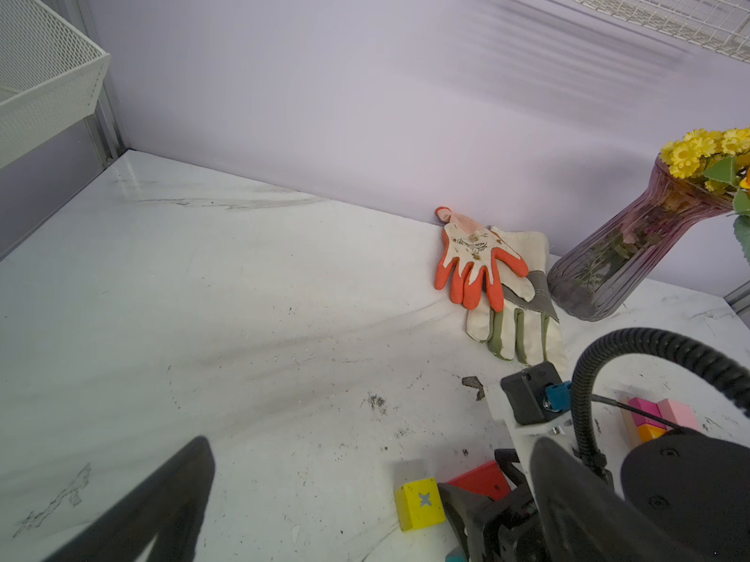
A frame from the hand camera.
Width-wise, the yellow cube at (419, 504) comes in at 3.7 cm.
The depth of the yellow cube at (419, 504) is 25.3 cm.
